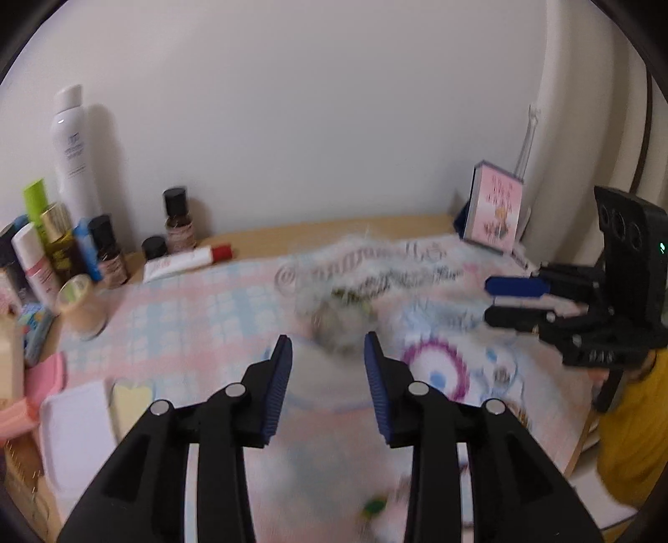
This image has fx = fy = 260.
I need to know which is nearer the camera, the point at 527,271 or the point at 211,192. Answer: the point at 211,192
Work out how much farther the point at 330,270 lies from the camera than the point at 312,468 does. Answer: roughly 0.168 m
The point at 388,156 vs the point at 231,362, which is nearer the lens? Answer: the point at 231,362
The point at 231,362 from the point at 312,468, distance? Answer: roughly 0.105 m
How far does the camera sit from the point at 349,429? Answer: roughly 0.166 m
